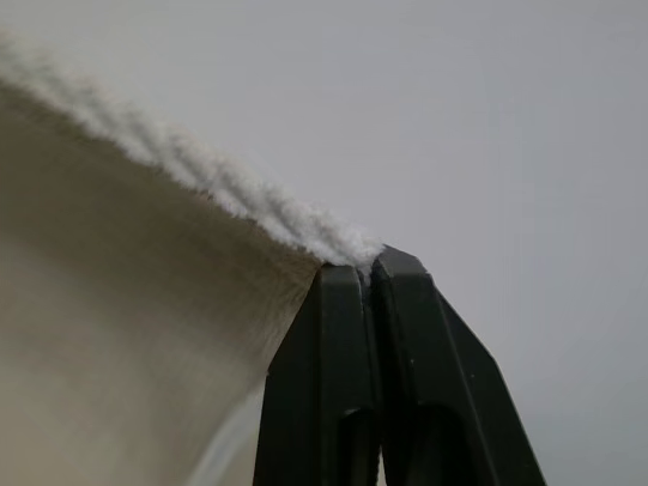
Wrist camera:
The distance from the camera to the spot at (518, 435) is 6.4 centimeters.
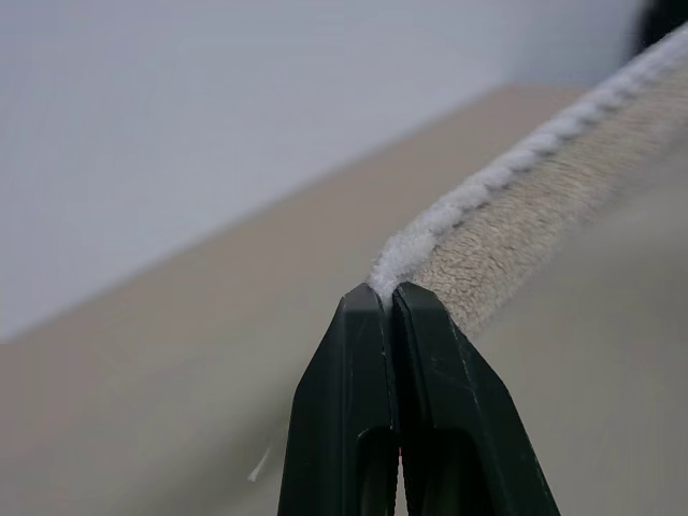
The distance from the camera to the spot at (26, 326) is 46.3 centimeters.
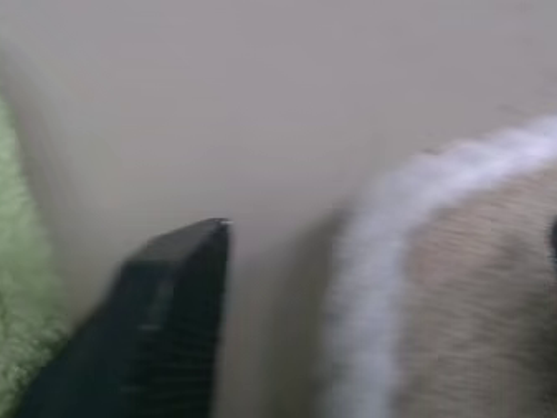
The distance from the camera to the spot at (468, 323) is 10.2 centimeters.
